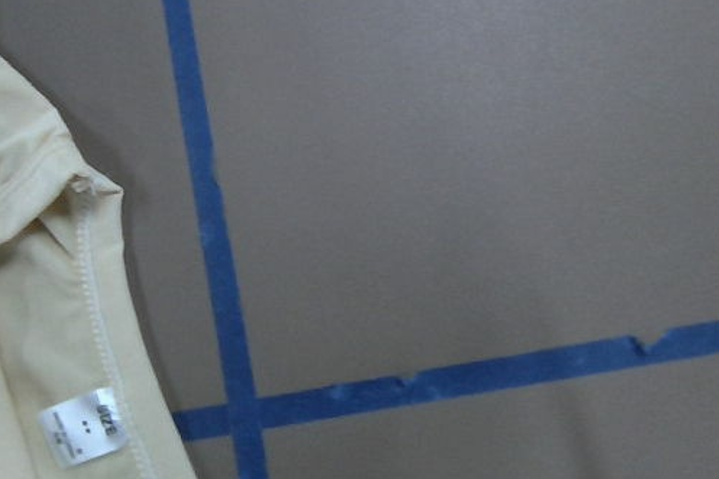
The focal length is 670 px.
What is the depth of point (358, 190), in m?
0.229
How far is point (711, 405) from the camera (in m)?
0.205
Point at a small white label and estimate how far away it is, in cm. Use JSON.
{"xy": [86, 426], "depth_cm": 22.0}
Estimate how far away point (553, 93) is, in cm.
22.9
